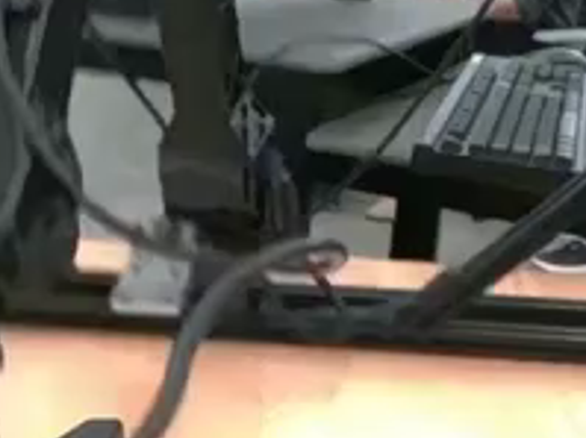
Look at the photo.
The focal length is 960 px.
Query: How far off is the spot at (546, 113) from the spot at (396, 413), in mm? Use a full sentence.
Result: A straight line from the spot at (396, 413) to the spot at (546, 113) would be 496 mm long.
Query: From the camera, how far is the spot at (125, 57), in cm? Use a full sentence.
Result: Seen from the camera, the spot at (125, 57) lies at a depth of 110.1 cm.
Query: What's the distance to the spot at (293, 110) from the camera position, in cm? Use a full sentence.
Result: In this image, the depth of the spot at (293, 110) is roughly 100.9 cm.
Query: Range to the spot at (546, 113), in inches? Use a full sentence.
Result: The estimated depth of the spot at (546, 113) from the camera is 39.6 in.
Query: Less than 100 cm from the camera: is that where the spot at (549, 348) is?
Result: yes
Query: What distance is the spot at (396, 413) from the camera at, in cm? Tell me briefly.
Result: The spot at (396, 413) is at a depth of 61.7 cm.
